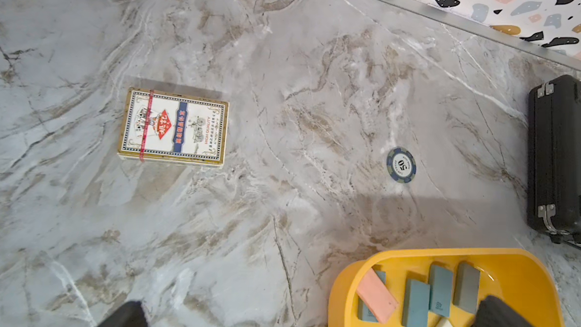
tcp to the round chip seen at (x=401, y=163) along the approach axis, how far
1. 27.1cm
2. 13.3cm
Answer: 1.
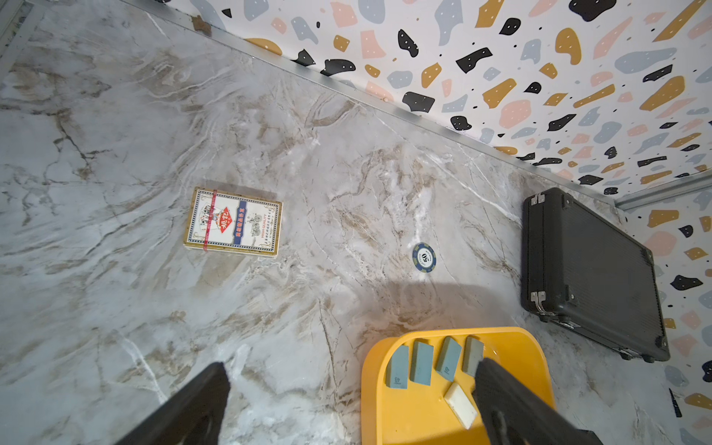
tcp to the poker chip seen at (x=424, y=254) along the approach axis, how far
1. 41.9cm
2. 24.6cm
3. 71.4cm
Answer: 2.
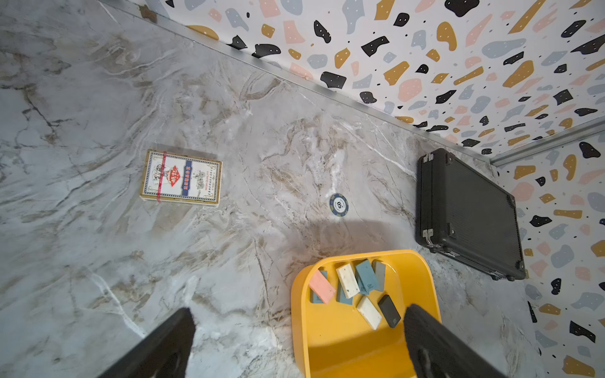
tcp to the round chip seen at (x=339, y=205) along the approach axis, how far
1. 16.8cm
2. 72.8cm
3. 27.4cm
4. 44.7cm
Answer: 3.
